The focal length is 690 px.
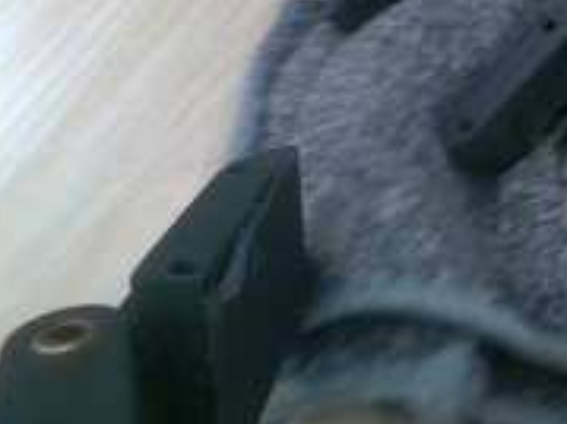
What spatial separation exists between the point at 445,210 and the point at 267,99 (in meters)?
0.06

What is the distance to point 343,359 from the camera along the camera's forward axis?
0.12 meters

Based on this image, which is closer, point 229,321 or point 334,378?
point 229,321

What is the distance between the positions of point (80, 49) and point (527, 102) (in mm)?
139

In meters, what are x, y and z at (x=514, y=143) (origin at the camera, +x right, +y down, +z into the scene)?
(0.048, -0.014, 0.138)

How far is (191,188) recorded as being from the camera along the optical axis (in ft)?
0.61

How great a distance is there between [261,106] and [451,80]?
0.161 feet

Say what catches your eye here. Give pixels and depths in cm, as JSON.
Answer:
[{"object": "cloth", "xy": [460, 232], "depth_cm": 12.5}]

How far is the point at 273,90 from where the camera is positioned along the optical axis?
0.18m

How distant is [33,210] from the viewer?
190mm

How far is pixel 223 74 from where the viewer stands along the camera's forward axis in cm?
20.4

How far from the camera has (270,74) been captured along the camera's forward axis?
0.592ft

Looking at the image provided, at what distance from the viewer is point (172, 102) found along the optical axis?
0.659 feet

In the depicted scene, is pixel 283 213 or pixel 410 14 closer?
pixel 283 213

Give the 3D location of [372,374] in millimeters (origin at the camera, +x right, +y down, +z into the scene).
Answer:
(15, 26, 114)

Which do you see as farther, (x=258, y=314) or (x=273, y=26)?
(x=273, y=26)

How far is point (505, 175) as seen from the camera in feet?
0.47
